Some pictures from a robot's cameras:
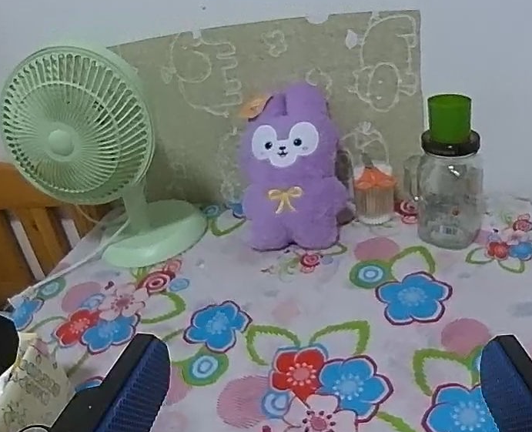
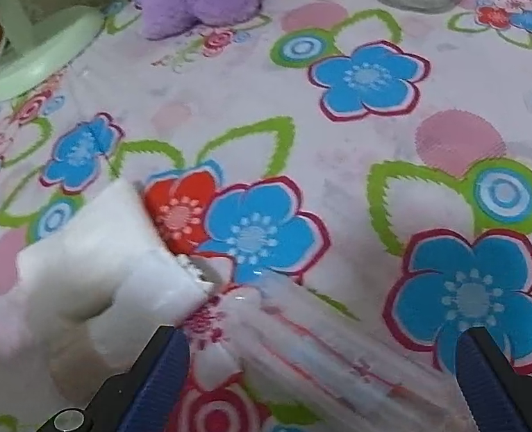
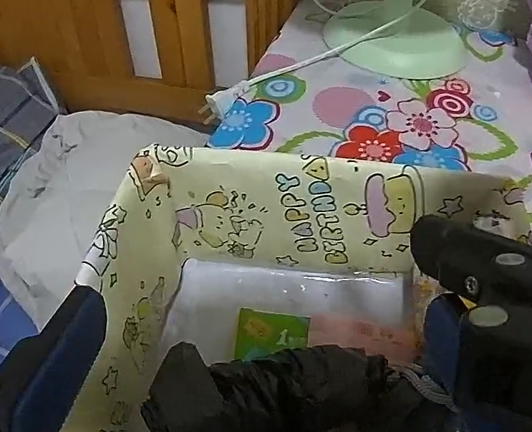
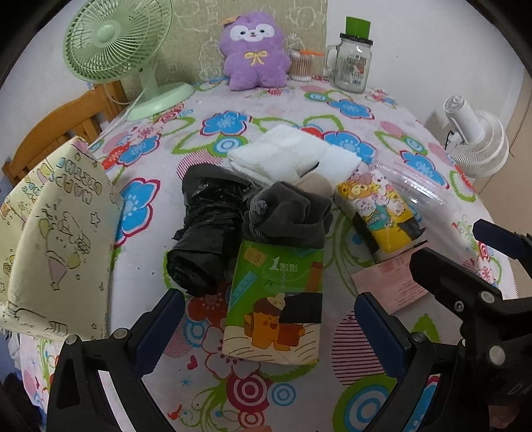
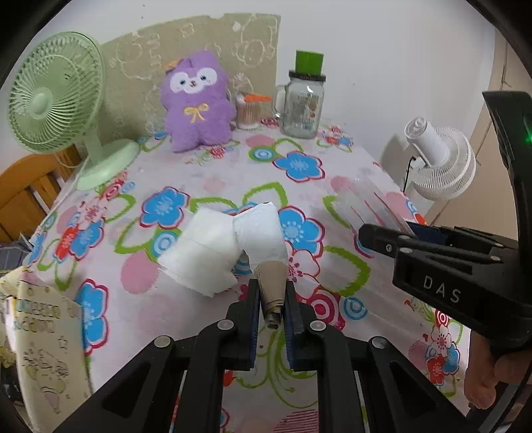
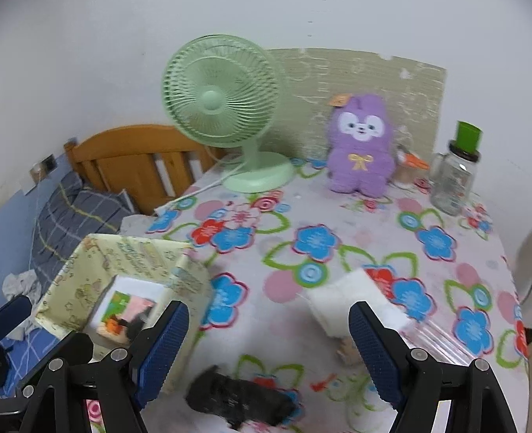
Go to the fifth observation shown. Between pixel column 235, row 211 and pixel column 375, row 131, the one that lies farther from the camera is pixel column 375, row 131.
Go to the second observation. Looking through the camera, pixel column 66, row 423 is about 2.9 inches away.
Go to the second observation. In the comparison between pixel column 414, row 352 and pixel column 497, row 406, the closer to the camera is pixel column 497, row 406.
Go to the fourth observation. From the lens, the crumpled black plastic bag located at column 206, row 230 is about 4.9 inches away.
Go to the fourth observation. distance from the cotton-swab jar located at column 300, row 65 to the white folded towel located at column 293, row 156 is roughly 13.8 inches
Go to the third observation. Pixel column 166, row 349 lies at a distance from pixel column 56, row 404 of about 6.3 inches.
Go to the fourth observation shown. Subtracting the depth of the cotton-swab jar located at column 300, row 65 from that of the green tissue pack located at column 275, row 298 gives -9.1 inches.
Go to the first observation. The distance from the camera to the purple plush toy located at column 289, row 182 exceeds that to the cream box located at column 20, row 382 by 9.9 inches.
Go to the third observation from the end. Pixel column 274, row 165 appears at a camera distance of 6.5 inches.
